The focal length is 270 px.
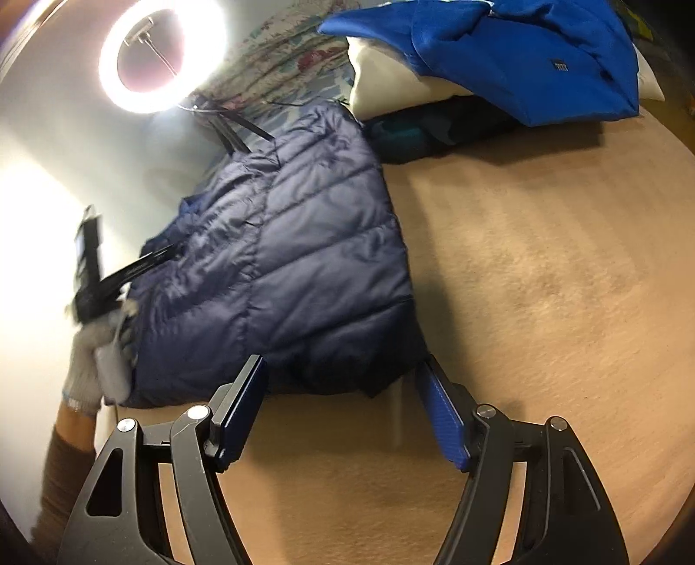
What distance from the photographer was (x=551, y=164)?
0.135 metres

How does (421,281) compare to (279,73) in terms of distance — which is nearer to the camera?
(421,281)

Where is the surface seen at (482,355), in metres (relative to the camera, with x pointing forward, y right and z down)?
(0.116, 0.070, 0.033)

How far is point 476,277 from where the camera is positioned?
0.136 meters

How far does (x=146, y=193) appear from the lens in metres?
0.558

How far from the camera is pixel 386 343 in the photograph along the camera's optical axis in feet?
0.371

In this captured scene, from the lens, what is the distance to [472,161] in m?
0.177

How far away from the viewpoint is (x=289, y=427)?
6.38 inches

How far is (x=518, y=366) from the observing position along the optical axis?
0.338ft

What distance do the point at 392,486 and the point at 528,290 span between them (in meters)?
0.125

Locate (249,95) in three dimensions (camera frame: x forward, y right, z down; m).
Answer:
(0.819, -0.358, -0.766)

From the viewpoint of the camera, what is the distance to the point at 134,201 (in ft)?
1.705

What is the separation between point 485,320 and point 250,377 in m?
0.115

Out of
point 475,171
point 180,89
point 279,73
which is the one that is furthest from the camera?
point 279,73

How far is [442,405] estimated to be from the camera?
82 mm

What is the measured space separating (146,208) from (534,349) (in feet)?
2.610

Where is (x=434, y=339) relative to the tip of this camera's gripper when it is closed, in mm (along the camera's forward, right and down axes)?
(6, 49, -9)

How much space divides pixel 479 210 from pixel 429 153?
85 mm

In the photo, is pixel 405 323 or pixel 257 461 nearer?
pixel 405 323

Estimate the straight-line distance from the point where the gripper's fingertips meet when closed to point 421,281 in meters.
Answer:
0.068

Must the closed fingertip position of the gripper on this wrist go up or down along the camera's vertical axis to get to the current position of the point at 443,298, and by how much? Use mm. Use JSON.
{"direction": "up", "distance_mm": 31}

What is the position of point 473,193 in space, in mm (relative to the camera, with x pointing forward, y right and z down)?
(162, 93, -66)

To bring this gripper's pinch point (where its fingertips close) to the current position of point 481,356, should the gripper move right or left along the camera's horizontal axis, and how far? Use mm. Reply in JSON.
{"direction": "right", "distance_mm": 69}

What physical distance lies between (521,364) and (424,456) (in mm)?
66

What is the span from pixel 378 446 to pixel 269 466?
8.4 centimetres

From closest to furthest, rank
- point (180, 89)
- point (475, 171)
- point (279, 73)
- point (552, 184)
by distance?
point (552, 184), point (475, 171), point (180, 89), point (279, 73)
